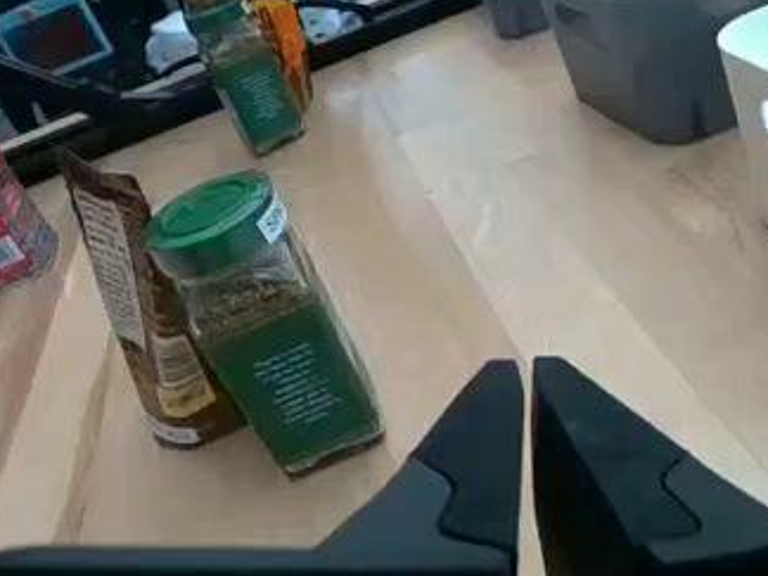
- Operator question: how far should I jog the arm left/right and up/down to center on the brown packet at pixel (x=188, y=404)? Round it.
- Left by 12 cm, down by 11 cm
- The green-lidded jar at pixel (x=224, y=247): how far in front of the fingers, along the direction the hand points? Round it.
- Around 12 cm
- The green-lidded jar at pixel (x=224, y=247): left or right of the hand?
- Left
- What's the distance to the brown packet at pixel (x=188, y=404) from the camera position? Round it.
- Around 31 cm
